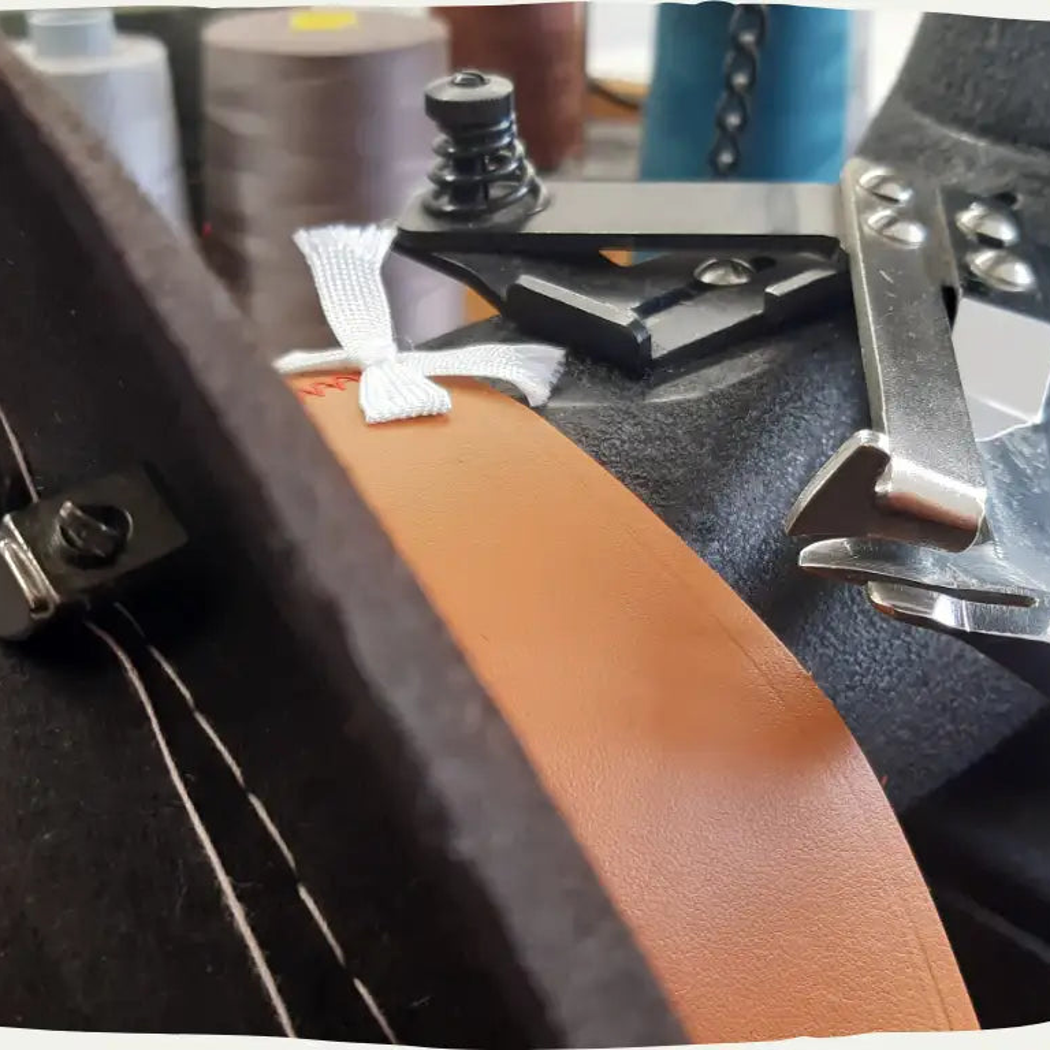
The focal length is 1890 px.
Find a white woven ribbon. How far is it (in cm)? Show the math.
Pixel: (380, 346)
Edges: (294, 241), (537, 406)
Size in pixels = sqrt((537 - 294)**2 + (406 - 241)**2) = 294 px
Physical size ~ 3.5 cm
Depth = focal length * physical size / size in pixels = 1890 * 3.5 / 294 = 22.5 cm
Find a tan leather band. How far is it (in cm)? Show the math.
Pixel: (662, 729)
Edges: (349, 376), (897, 1026)
Size in pixels = sqrt((897 - 349)**2 + (1026 - 376)**2) = 850 px
Physical size ~ 8.6 cm
Depth = focal length * physical size / size in pixels = 1890 * 8.6 / 850 = 19.1 cm
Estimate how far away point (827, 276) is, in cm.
23.7
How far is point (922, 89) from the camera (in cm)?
27.2
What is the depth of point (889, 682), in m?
0.22
